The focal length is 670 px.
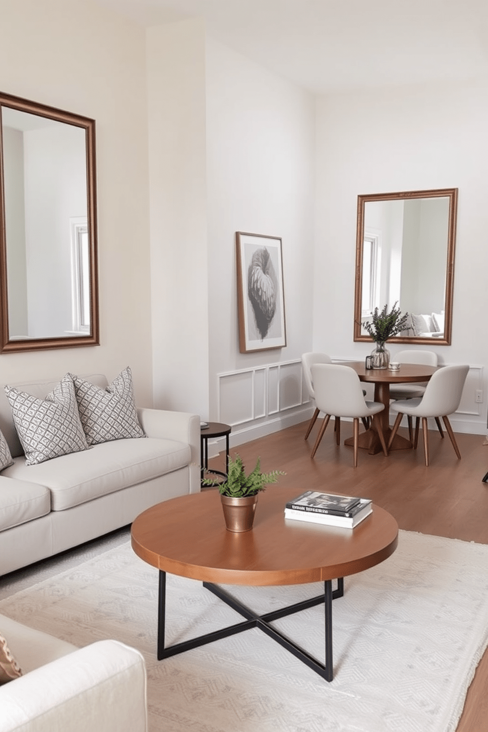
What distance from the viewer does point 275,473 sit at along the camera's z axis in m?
2.55

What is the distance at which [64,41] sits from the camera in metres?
4.34

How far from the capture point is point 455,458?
5469 millimetres

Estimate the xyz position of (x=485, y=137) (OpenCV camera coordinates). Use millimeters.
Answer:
(2238, -2111, 6160)

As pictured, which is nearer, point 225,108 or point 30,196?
point 30,196

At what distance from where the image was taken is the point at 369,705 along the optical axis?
2.12 meters

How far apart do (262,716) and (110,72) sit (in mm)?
4298

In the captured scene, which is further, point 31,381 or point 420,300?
point 420,300

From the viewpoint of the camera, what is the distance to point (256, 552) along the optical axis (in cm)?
229

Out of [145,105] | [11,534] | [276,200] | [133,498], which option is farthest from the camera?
[276,200]

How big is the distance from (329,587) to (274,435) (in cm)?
403

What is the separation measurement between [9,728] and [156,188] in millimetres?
4578

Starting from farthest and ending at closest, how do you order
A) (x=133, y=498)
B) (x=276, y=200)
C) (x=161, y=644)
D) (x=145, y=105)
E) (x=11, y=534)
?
(x=276, y=200) > (x=145, y=105) > (x=133, y=498) > (x=11, y=534) > (x=161, y=644)

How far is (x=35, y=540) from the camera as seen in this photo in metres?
3.05

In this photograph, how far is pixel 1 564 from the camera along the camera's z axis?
2889 millimetres

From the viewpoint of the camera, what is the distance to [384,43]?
17.7 ft

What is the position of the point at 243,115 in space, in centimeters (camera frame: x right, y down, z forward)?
(-1, -210, 559)

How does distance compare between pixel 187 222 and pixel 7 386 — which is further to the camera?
pixel 187 222

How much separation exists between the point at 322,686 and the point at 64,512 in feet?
5.02

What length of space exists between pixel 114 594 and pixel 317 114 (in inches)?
220

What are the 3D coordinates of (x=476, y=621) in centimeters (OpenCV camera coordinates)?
(94, 103, 267)

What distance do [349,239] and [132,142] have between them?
9.04 feet

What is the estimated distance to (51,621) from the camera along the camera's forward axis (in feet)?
8.65
